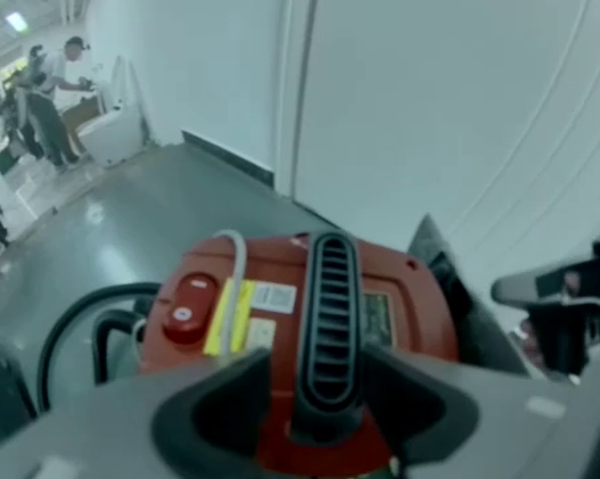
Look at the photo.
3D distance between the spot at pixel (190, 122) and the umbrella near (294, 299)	Not in view
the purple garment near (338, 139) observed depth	No purple garment in view
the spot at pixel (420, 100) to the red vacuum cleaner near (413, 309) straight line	0.474 metres
